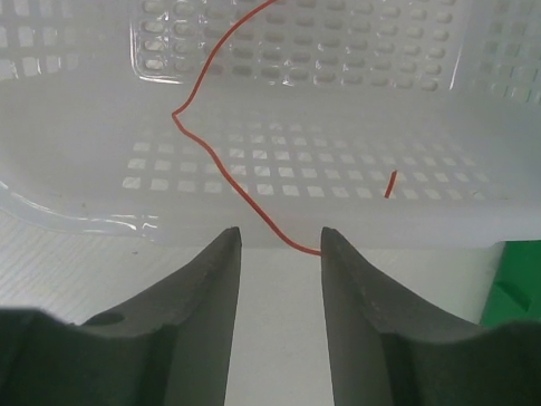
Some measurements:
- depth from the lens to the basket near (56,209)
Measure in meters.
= 0.154
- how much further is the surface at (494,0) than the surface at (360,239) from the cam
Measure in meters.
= 0.055
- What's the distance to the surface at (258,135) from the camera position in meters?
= 0.212
